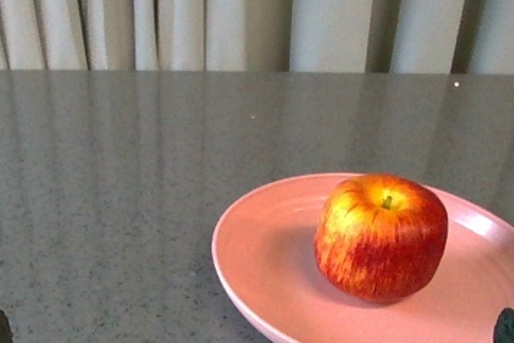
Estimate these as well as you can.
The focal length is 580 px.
Relative to the camera, the apple at pixel (380, 239) sits at a depth of 29.4 centimetres.
Relative to the camera, the plate at pixel (265, 274) sits at a depth of 35.0 centimetres.
From the image, the width of the apple at pixel (380, 239) is estimated at 6.7 centimetres.
From the apple at pixel (380, 239) to the plate at pixel (265, 274) it is 8.0 centimetres.
